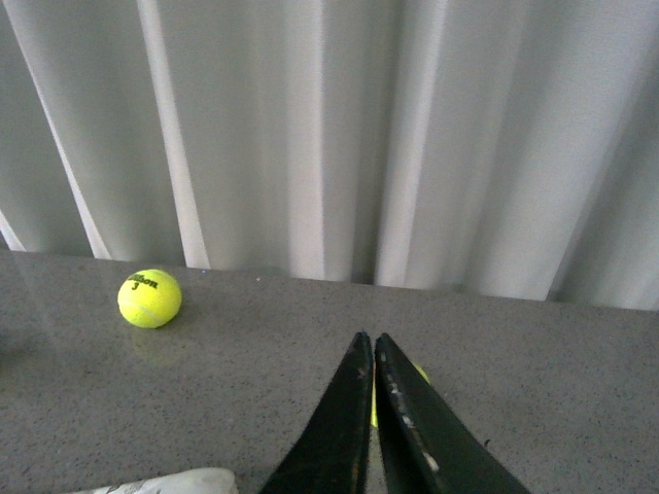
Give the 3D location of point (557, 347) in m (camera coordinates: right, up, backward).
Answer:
(0.270, -0.113, -0.482)

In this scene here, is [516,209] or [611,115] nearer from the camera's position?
[611,115]

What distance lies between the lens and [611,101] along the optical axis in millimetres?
405

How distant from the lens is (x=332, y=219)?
1.724ft

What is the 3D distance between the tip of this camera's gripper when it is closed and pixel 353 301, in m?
0.45

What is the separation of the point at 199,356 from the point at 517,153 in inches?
16.91

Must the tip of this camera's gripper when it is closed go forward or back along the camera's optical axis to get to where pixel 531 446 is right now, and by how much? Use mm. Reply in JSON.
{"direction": "forward", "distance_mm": 269}

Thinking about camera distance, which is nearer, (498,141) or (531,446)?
(531,446)

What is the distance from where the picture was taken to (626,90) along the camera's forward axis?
39.8 cm

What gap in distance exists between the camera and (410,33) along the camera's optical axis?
1.343 ft

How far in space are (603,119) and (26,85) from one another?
0.64 meters

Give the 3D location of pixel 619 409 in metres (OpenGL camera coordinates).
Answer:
(0.292, -0.158, -0.409)

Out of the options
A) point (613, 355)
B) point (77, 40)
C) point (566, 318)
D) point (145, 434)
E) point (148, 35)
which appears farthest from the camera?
point (566, 318)

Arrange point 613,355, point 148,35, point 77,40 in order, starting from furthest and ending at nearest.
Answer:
point 613,355 > point 77,40 > point 148,35

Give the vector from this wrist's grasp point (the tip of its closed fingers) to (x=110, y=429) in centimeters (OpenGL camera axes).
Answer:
(-20.8, -14.0, -27.1)

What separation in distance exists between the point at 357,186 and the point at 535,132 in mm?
212

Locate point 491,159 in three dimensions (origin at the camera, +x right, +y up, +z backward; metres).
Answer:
(0.194, 0.112, -0.491)

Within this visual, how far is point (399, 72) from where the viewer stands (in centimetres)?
44.0

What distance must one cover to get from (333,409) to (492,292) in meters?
0.56

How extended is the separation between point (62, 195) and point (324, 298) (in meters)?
0.39

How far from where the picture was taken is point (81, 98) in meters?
0.46

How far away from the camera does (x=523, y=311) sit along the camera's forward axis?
537mm

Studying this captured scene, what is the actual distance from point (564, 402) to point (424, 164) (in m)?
0.29

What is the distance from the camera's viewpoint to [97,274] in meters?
0.58

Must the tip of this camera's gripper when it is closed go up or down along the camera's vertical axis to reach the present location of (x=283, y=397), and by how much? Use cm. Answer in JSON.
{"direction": "down", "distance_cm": 12.3}

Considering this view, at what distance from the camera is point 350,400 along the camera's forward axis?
2.90 inches
